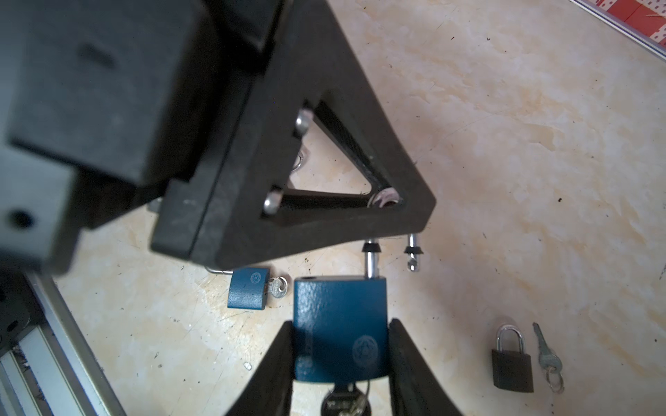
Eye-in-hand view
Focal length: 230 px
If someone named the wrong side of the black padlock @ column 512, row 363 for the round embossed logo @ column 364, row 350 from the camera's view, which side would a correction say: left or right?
left
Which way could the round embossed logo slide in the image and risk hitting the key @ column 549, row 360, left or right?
right
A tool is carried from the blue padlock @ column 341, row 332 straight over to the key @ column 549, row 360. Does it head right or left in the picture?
right
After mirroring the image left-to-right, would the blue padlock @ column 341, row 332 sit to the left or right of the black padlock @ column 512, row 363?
right
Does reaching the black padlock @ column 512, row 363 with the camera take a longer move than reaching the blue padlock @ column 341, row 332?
yes
